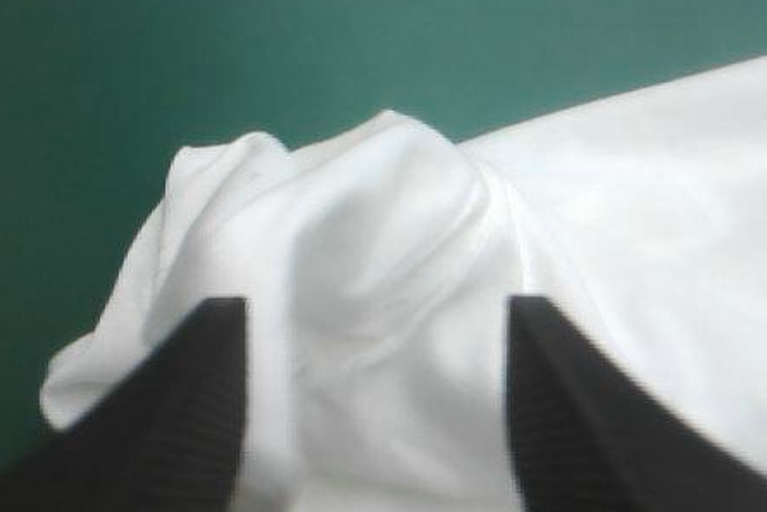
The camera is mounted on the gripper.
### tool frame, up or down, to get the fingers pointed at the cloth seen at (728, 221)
Down

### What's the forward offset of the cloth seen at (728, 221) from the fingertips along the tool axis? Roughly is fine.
Around 0.12 meters

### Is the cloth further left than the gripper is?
No

